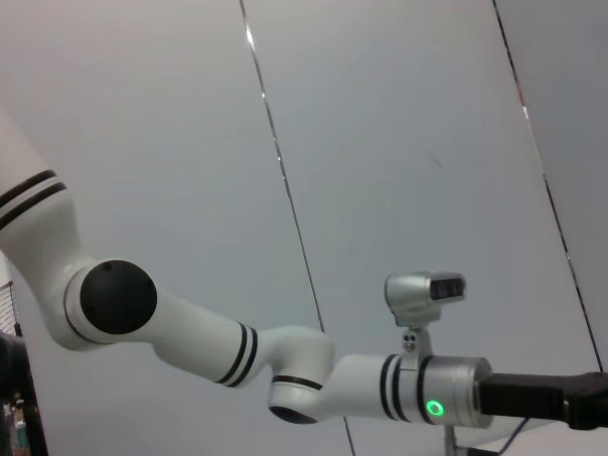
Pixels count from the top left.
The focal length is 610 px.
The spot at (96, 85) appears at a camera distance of 32.9 in.
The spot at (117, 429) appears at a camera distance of 32.1 in.
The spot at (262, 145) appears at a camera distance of 34.5 in.
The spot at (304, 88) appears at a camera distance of 35.1 in.
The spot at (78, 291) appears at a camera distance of 18.9 in.
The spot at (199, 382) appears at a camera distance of 33.0 in.
